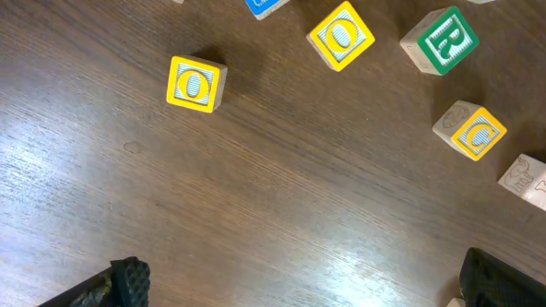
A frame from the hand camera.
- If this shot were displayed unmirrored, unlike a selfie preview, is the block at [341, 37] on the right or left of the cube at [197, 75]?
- Right.
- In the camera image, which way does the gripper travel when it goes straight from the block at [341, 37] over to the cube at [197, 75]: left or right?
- Left.
